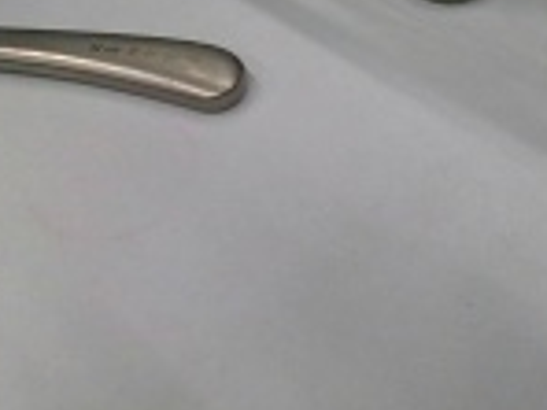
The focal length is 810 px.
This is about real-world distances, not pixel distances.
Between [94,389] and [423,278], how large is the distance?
0.212ft

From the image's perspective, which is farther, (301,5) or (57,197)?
(301,5)

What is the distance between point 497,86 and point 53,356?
11.5 centimetres

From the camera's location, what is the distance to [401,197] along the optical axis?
0.169 m

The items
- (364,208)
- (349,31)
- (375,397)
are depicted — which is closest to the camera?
(375,397)

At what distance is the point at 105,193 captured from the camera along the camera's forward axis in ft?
0.570

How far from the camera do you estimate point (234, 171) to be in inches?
6.92

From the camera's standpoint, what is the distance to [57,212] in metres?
0.171

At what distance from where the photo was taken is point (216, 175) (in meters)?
0.175

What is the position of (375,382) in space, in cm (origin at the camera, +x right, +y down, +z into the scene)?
(1.7, 3.1, 14.1)

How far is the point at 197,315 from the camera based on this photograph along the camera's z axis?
5.97 inches

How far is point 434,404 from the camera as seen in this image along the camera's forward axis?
0.138 meters

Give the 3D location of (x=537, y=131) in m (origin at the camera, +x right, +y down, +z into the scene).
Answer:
(0.056, -0.016, 0.180)

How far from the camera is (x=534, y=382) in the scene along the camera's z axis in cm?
14.0

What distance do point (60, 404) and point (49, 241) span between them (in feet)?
0.127

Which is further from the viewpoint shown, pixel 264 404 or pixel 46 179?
pixel 46 179

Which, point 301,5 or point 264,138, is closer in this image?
point 264,138

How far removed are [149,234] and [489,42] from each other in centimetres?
9.6

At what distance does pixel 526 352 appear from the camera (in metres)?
0.144

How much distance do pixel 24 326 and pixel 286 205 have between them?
0.059 metres

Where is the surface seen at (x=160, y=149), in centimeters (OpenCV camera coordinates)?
(-2.6, -1.2, 18.2)

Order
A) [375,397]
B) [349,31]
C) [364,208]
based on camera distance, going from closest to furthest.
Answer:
[375,397] → [364,208] → [349,31]
